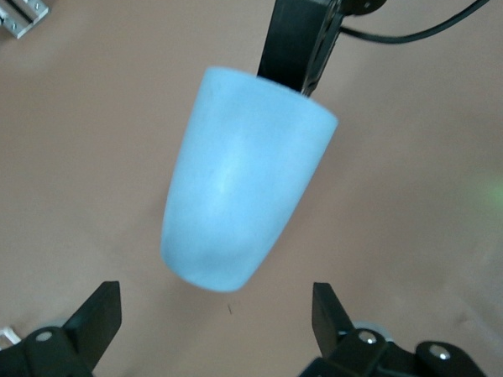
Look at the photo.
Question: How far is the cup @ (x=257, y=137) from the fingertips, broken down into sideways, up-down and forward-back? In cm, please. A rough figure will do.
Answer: Move the gripper 2 cm right, 8 cm up and 2 cm forward.

